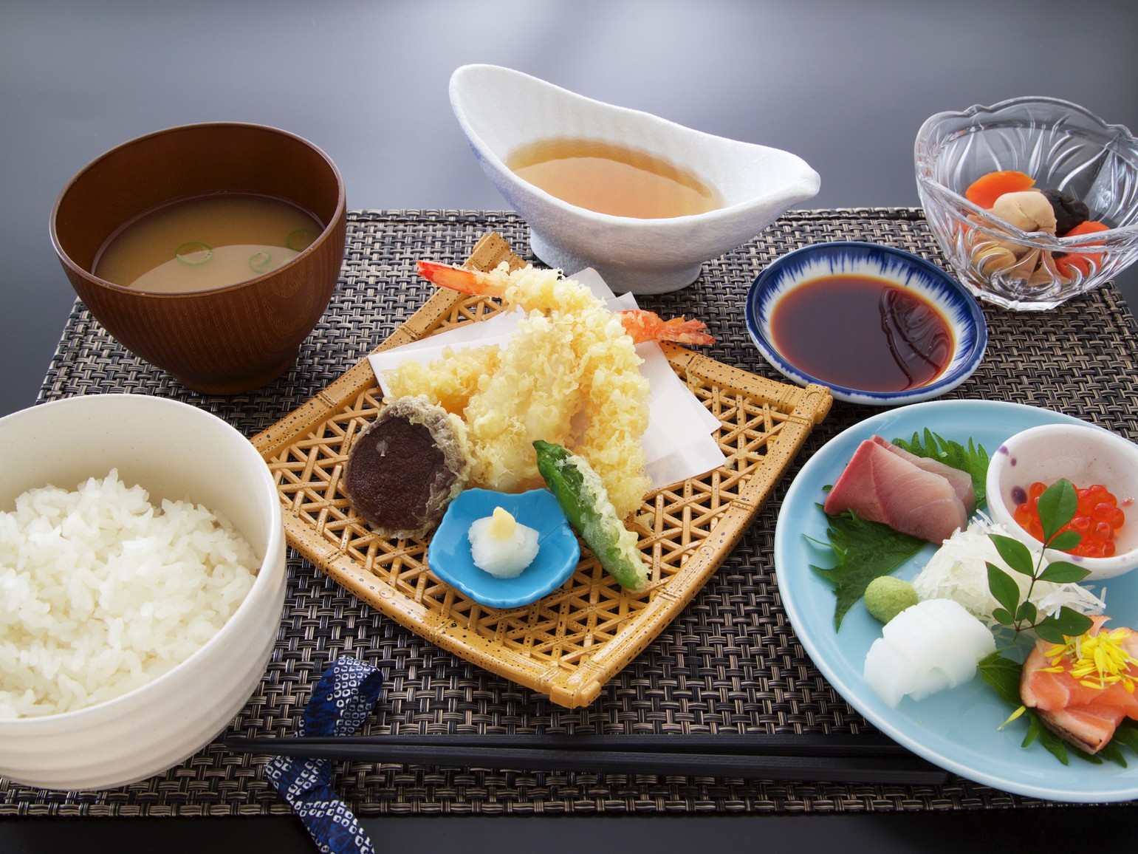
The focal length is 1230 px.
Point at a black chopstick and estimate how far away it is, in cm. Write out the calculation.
Position in the image: (629, 756)
Edges: (225, 745), (942, 773)
Span in pixels = √((942 - 225)² + (773 - 745)²) = 718 px
True span ≈ 22.4 cm
Depth = focal length × true span / span in pixels = 1230 × 22.4 / 718 = 38.4 cm
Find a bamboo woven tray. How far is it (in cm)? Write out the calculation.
Position in the image: (590, 598)
Edges: (285, 525), (767, 498)
Span in pixels = √((767 - 285)² + (525 - 498)²) = 483 px
True span ≈ 16.9 cm
Depth = focal length × true span / span in pixels = 1230 × 16.9 / 483 = 43.0 cm
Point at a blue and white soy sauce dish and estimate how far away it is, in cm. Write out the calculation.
Position in the image: (866, 323)
Edges: (748, 301), (984, 346)
Span in pixels = √((984 - 748)² + (346 - 301)²) = 240 px
True span ≈ 9.9 cm
Depth = focal length × true span / span in pixels = 1230 × 9.9 / 240 = 50.7 cm
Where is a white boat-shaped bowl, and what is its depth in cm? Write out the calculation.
Position in the image: (608, 236)
Edges: (454, 113), (765, 225)
Span in pixels = √((765 - 454)² + (225 - 113)²) = 331 px
True span ≈ 14.0 cm
Depth = focal length × true span / span in pixels = 1230 × 14.0 / 331 = 52.0 cm
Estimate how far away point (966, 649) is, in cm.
38.5
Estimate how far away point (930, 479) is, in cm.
42.5
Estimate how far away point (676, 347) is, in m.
0.492
